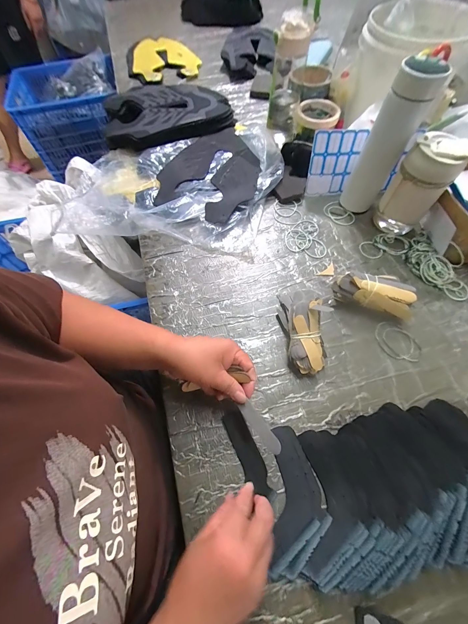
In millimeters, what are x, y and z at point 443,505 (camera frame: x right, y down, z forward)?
(225, 208, 286)

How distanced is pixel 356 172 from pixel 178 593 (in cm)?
64.4

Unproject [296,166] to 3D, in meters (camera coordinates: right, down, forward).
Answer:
(0.136, -0.322, 0.576)

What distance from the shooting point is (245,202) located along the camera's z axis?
522 millimetres

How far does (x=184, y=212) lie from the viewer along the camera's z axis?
51.1 cm

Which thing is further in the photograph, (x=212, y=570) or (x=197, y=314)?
(x=197, y=314)

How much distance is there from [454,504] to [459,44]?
70.1cm

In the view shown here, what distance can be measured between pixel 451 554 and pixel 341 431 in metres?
0.144

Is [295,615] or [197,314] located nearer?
[295,615]

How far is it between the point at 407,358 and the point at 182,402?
0.349 meters

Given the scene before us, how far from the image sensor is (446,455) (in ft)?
1.031

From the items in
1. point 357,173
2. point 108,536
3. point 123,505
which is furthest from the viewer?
point 357,173

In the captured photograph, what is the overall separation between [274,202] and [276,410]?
0.423 metres

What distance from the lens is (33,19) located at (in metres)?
1.032

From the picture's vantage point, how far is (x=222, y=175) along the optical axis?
0.562 m

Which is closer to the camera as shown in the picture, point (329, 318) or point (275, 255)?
point (329, 318)

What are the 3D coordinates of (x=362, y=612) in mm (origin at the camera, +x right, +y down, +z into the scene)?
(132, 311, 271)

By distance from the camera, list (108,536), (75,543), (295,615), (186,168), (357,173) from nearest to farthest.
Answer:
(75,543)
(108,536)
(295,615)
(357,173)
(186,168)

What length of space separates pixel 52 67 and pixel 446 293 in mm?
1949

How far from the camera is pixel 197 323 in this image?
434 millimetres

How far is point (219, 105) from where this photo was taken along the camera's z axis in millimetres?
638

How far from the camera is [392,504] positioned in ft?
0.975

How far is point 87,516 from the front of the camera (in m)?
0.202
